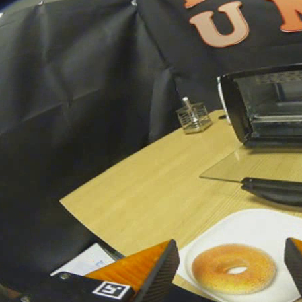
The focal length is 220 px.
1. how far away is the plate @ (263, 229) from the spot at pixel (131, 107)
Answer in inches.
Approximately 36.6in.
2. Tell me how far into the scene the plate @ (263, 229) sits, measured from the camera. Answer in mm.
I'd estimate 213mm.
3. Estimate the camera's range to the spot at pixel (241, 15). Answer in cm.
I'd say 70.3cm.
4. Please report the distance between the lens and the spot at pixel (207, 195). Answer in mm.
348mm or so.
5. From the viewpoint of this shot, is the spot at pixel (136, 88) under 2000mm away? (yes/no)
Yes.
